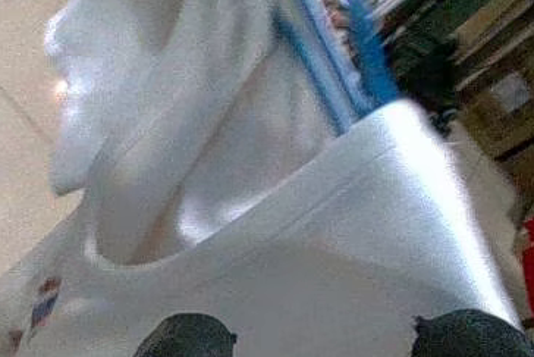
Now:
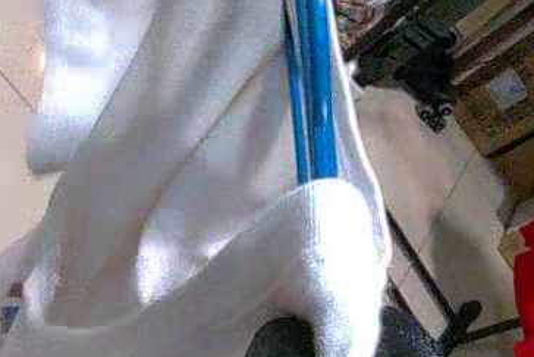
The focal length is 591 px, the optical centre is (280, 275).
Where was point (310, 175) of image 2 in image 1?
moved
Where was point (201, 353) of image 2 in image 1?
moved
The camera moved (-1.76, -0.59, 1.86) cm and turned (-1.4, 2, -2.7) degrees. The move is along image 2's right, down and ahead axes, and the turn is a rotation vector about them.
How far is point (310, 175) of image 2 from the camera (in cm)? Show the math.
Same point in image 1: it moved, so can't triangulate
Estimated depth: about 10.5 cm
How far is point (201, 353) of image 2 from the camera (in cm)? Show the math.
Same point in image 1: it moved, so can't triangulate
Estimated depth: about 11.7 cm
